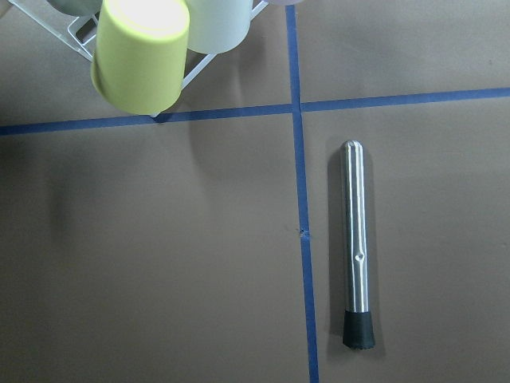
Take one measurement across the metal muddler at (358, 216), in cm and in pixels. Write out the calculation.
Real span: about 20.4 cm
Edge pixels: (358, 142), (358, 348)
Apparent span = 348 - 142 = 206 px
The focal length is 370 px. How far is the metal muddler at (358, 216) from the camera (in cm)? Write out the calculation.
Depth = focal length * real span / apparent span = 370 * 20.4 / 206 = 36.6 cm
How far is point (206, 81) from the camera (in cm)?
39.8
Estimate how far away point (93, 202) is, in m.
0.40
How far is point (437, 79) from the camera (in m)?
0.39
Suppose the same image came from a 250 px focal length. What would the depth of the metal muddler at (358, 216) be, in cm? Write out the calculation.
Depth = focal length * real span / apparent span = 250 * 20.4 / 206 = 24.8 cm
